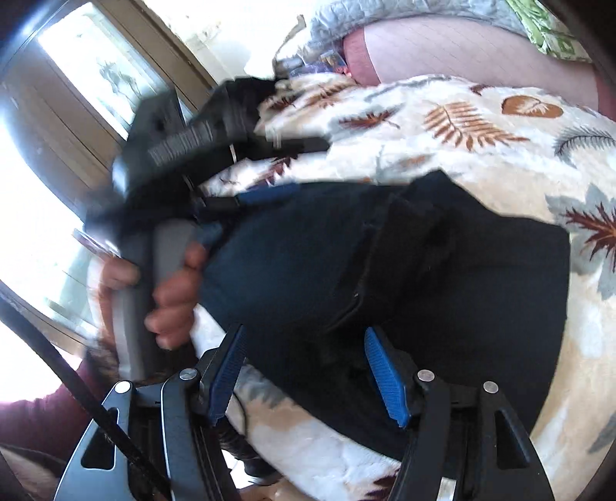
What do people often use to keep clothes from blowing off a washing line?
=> Clothes pegs
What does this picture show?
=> It shows a dark cloth item on a leaf-patterned bed, with a person's hand holding a black gripper-like device at the left.
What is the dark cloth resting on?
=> A bed with a leaf-print cover
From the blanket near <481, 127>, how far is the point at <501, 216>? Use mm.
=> 170mm.
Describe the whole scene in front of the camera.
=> A dark piece of fabric lies spread out and partly bunched up on a bed with a leaf-patterned cover. On the left, a hand grips a black handheld device that is blurred, and bright glass panes are behind it. Pillows or folded bedding sit at the far end, and the camera's own black gripper jaws with blue pads show at the bottom.
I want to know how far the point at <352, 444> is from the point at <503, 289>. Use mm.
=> 140mm.
